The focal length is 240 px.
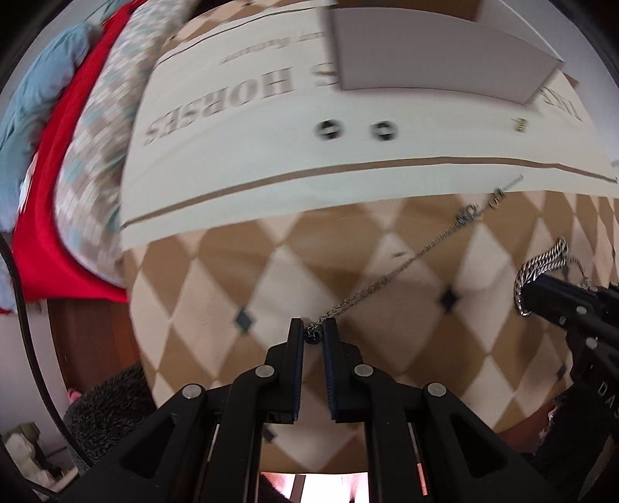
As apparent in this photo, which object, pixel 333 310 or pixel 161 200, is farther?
pixel 161 200

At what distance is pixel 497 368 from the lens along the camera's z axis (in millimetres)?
107

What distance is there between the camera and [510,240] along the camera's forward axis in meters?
0.110

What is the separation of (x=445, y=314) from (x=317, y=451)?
12.2 cm

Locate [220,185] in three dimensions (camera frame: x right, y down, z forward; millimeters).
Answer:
(-60, -51, 143)

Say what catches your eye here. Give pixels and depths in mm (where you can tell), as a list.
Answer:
- diamond-patterned cloth [232,271]: 138 mm
- thin silver necklace [391,276]

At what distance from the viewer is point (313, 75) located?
5.37 inches

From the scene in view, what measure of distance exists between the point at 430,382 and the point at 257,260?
0.413ft

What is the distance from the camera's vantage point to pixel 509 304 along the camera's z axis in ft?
0.355

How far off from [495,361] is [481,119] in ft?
0.546

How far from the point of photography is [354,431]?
0.121 metres

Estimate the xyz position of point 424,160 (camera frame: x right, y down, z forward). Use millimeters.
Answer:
(68, -61, 122)

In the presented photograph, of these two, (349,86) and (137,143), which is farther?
(137,143)

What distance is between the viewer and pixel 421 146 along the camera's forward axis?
0.401 feet

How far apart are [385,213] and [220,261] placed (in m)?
0.102

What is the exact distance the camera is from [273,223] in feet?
0.442

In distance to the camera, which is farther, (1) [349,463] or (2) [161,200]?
(2) [161,200]

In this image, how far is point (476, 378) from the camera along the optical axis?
4.31 inches
